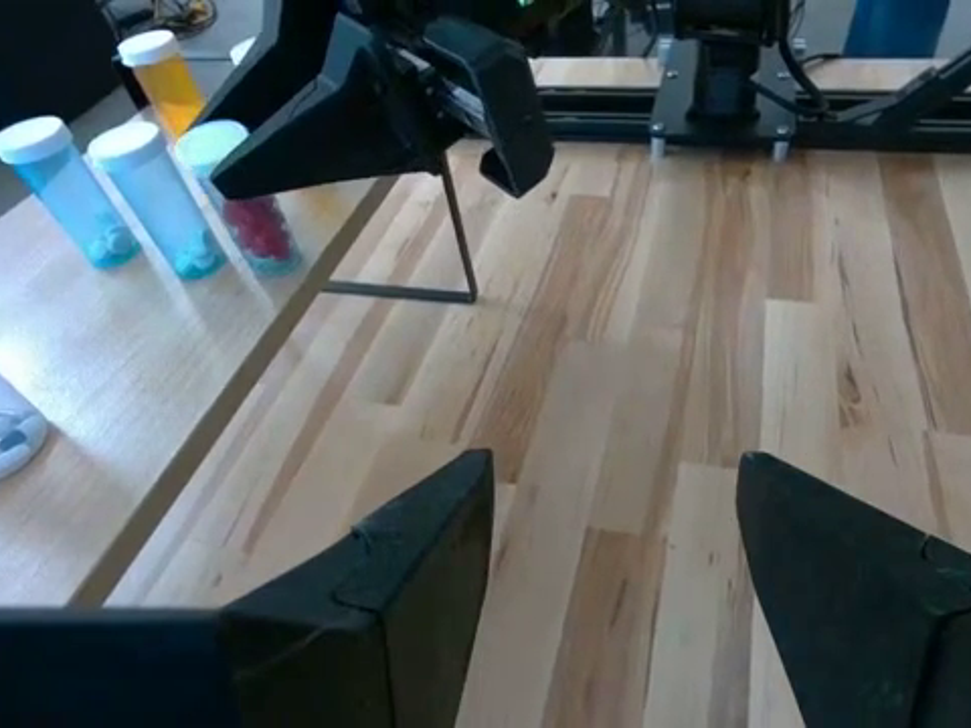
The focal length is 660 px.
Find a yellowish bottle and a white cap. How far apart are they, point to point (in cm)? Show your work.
Yellowish bottle: pixel (148, 51), depth ≈ 32.1 cm
White cap: pixel (35, 138), depth ≈ 26.2 cm
Difference in the image plane ≈ 6.4 cm
Depth difference = 32.1 − 26.2 = 5.9 cm
Total distance = √(difference in the image plane² + depth difference²) = √(6.4² + 5.9²) = 8.7 cm
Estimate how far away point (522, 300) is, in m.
0.479
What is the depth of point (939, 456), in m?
0.358
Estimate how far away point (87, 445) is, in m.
0.227
